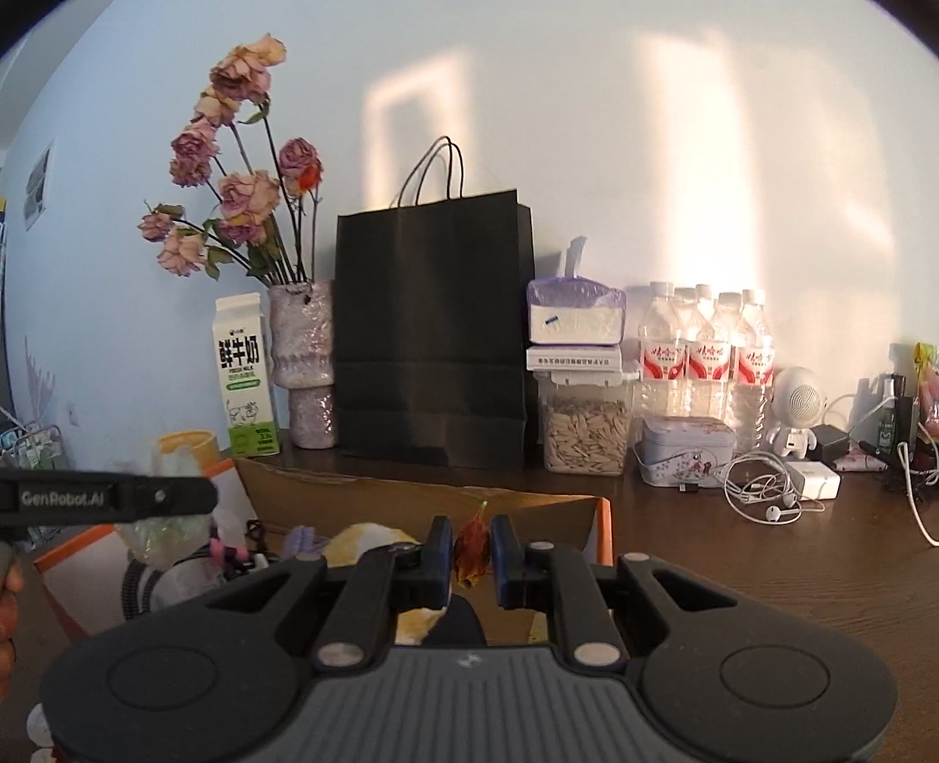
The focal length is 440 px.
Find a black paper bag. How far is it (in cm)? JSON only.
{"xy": [428, 290], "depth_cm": 51.0}
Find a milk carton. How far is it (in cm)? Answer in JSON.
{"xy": [239, 353], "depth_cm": 54.5}
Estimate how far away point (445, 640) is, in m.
0.213
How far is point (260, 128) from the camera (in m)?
0.618
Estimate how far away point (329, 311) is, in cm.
56.4
